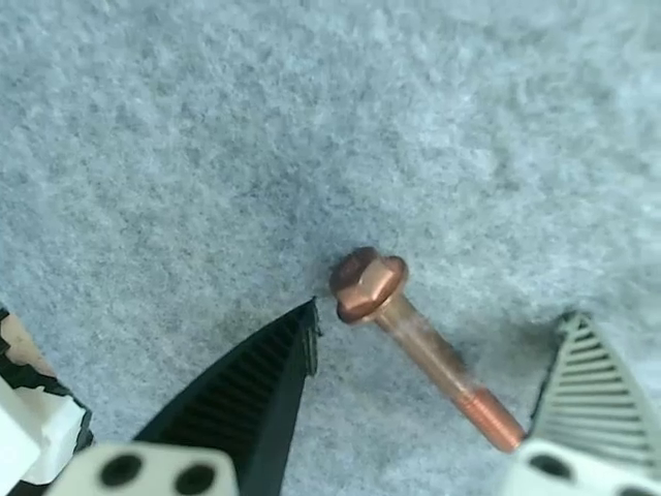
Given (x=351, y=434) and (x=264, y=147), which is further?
(x=351, y=434)

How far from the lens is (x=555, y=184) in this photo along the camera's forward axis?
95mm

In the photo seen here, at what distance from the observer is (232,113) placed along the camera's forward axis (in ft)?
0.35

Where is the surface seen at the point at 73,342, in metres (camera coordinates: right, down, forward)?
(-0.092, 0.034, 0.168)

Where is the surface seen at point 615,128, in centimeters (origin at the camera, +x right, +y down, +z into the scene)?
(5.3, -2.2, 8.7)

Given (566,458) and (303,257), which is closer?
(566,458)

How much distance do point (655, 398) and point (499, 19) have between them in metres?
0.10

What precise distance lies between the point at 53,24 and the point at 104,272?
70 mm

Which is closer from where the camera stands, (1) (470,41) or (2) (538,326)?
(1) (470,41)

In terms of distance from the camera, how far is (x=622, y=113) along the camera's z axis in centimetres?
8.6

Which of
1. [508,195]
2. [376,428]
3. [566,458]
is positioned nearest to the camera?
[566,458]

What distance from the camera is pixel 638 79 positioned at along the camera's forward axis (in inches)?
3.25

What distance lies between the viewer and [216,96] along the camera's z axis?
4.19 inches

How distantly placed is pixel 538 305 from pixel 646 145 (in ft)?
0.13

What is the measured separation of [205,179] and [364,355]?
2.56 inches

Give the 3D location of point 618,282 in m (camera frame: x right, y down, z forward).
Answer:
(0.062, 0.008, 0.101)

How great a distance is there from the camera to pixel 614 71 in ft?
0.27

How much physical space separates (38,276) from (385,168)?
4.90 inches

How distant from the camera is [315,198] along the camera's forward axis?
4.42 inches

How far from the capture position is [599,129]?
88mm

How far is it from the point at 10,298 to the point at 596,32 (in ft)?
0.62

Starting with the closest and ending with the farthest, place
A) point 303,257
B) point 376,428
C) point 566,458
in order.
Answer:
1. point 566,458
2. point 303,257
3. point 376,428

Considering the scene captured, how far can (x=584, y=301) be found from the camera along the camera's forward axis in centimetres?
10.6
